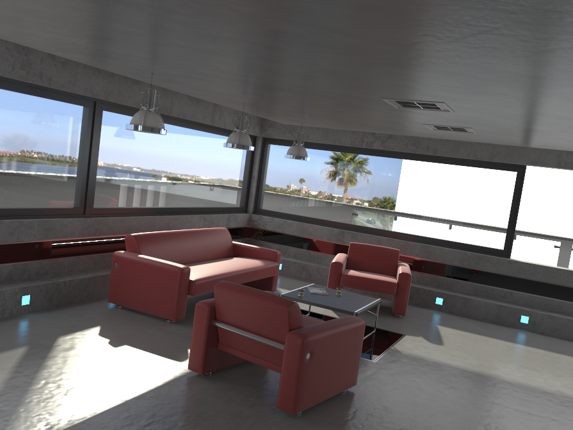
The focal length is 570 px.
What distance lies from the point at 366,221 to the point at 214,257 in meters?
3.19

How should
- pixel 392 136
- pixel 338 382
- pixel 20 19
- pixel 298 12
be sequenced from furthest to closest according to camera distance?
pixel 392 136 > pixel 338 382 > pixel 20 19 > pixel 298 12

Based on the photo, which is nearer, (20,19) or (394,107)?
(20,19)

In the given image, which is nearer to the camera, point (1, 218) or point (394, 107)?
point (394, 107)

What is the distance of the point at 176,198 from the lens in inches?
354

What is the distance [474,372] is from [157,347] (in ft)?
11.1

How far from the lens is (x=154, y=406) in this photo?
4.24 metres

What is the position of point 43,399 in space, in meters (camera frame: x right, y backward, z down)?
(-1.78, -4.10, 1.35)

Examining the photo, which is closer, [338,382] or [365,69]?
[365,69]

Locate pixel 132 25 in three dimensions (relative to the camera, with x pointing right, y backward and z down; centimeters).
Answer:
(-94, -348, -115)

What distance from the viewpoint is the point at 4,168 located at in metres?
6.08

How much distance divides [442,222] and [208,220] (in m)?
3.96

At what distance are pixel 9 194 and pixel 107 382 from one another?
277 centimetres

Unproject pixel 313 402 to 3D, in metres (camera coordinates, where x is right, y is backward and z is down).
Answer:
(0.22, -4.54, 1.51)

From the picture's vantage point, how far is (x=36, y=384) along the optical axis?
4341mm

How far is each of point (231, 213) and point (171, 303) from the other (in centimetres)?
424

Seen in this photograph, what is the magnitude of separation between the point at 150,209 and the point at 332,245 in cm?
349

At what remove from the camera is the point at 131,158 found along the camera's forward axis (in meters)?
7.90

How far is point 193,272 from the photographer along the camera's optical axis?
6.90 meters

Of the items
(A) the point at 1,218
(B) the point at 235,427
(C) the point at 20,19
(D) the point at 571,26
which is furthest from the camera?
(A) the point at 1,218

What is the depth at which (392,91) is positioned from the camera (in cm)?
471

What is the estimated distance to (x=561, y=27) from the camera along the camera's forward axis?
2.45 metres

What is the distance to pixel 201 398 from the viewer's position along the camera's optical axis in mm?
4502
